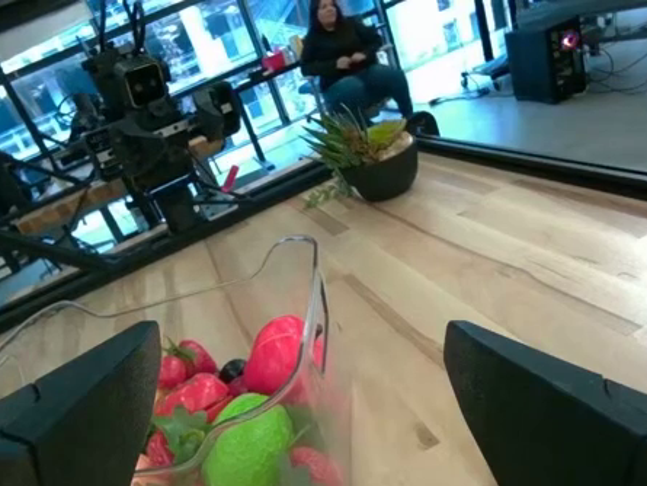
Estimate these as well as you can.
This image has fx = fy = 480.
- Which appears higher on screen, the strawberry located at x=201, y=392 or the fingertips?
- The fingertips are higher in the photo.
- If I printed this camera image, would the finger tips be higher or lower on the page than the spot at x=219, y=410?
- The finger tips are higher in the camera image.
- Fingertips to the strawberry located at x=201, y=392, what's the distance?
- About 8 inches from the strawberry located at x=201, y=392.
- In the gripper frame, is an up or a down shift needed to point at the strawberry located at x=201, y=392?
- You'd move down.
